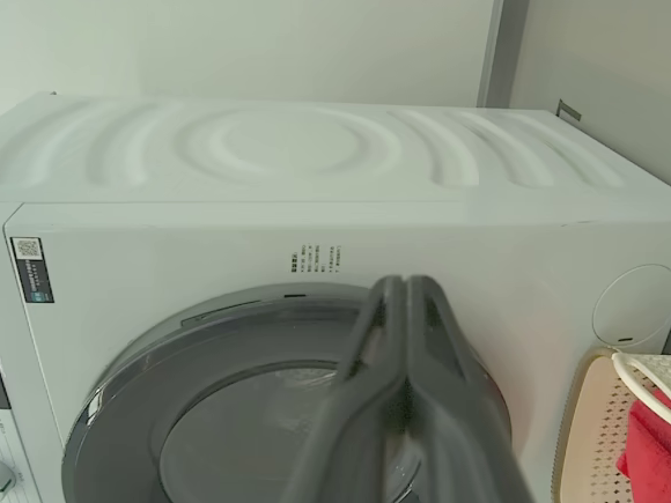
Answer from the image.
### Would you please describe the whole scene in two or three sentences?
A white front-loading washing machine or dryer lies across most of the view, with a large round dark door on its front and a ridged pattern on the surface beyond it. A beige perforated basket with a white handle and something red inside is at the lower right. The dark grey fingers of a gripper reach in from the bottom, in front of the machine.

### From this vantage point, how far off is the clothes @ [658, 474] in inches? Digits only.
19.6

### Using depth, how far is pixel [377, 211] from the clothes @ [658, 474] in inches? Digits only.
14.3

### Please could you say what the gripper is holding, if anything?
Nothing; its fingers appear closed and empty.

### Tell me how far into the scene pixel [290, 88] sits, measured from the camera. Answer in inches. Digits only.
42.2

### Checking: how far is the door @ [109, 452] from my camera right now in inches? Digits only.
20.9

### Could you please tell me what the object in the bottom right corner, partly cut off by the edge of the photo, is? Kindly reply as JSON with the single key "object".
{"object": "basket"}

